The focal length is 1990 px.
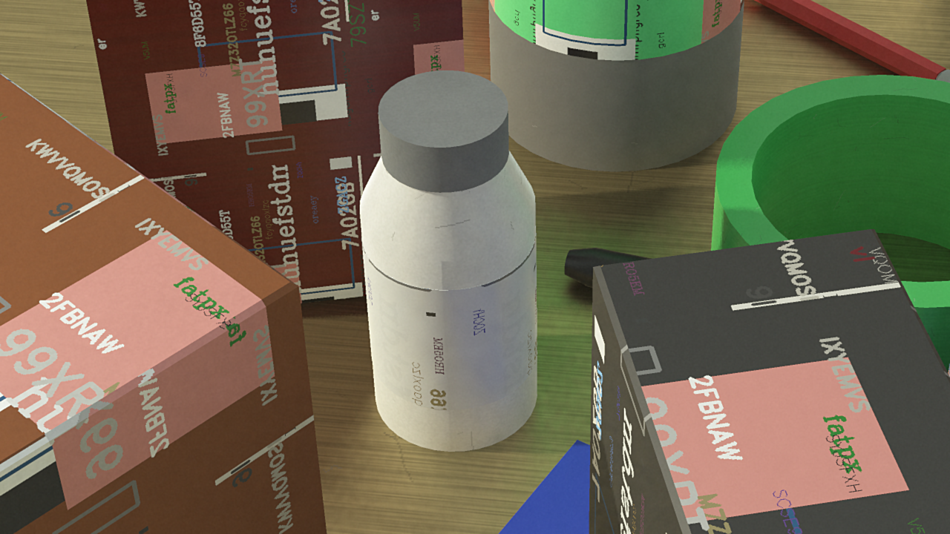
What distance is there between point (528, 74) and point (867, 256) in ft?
1.039

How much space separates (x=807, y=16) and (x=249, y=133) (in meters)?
0.214

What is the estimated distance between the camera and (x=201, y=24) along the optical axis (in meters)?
0.482

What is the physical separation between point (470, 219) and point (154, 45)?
0.092 meters

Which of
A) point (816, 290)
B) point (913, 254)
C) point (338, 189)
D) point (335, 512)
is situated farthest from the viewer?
point (913, 254)

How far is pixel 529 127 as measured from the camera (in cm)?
59.0

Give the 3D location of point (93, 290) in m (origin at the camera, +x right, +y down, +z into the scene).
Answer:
(-0.053, 0.003, 0.274)

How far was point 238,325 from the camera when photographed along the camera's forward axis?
0.883ft

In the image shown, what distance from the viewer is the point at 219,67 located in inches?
19.34

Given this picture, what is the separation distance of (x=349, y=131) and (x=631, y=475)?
0.262 metres

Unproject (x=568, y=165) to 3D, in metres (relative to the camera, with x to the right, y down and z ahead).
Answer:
(0.028, -0.030, 0.589)

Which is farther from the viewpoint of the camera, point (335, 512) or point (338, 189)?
point (338, 189)

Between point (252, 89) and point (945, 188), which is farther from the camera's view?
point (945, 188)

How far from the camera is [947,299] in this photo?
46.9cm

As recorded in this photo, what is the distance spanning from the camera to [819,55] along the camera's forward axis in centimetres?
62.9

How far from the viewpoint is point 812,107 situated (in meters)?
0.528

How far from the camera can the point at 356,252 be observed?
53.6 cm
